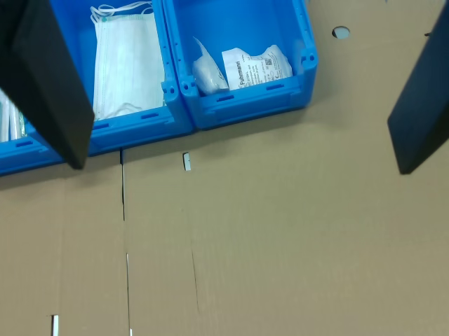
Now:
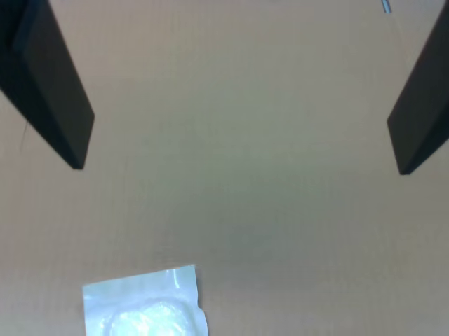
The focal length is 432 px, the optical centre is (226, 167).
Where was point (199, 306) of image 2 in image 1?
out of view
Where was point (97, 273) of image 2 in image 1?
out of view
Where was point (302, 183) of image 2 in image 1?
[419, 302]
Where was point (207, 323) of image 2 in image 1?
out of view
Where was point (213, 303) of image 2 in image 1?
out of view
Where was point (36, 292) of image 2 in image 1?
out of view
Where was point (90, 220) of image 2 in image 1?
out of view
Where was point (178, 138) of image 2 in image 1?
[311, 280]
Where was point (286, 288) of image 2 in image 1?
out of view
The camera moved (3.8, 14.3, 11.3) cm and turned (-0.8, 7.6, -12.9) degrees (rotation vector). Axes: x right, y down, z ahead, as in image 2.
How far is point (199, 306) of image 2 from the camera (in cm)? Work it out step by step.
Same point in image 1: out of view, so can't triangulate
Estimated depth ≈ 27.6 cm
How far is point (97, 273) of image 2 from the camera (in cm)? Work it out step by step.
Same point in image 1: out of view, so can't triangulate
Estimated depth ≈ 28.1 cm
